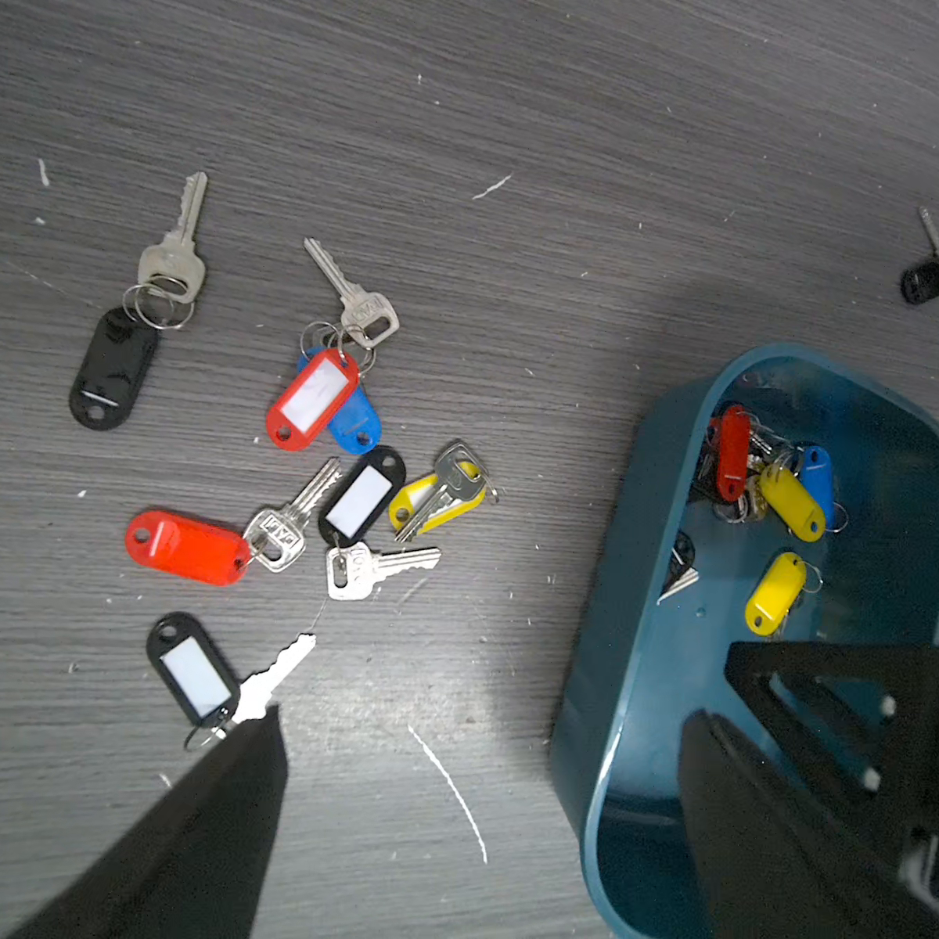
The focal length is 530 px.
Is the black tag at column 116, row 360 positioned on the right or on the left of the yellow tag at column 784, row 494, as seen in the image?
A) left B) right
A
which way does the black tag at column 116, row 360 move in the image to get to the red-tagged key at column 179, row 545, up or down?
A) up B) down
B
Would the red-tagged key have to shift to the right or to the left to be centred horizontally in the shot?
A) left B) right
B
